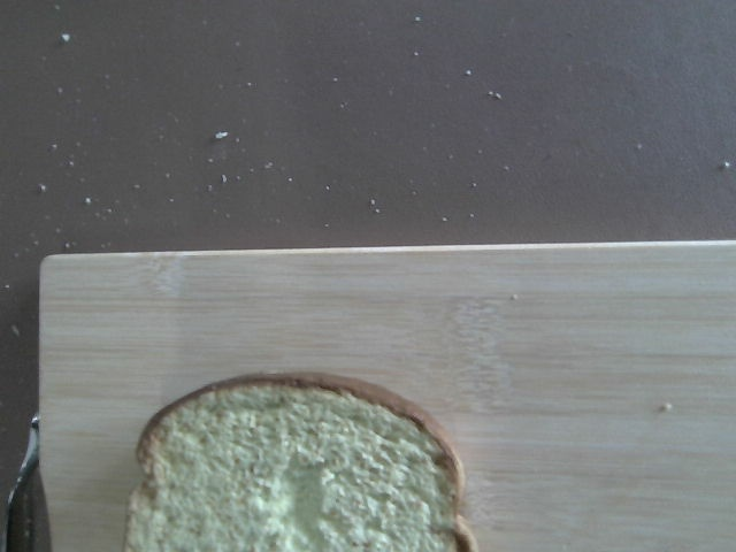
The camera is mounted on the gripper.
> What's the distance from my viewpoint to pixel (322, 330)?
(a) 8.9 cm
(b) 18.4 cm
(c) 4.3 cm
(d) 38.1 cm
b
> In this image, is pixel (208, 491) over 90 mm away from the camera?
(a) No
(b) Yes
b
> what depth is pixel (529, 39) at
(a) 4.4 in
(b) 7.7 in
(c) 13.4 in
b
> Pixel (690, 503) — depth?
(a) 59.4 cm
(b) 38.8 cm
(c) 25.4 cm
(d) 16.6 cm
d
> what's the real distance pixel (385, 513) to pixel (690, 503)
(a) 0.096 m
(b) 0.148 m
a
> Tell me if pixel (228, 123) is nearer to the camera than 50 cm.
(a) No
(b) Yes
b
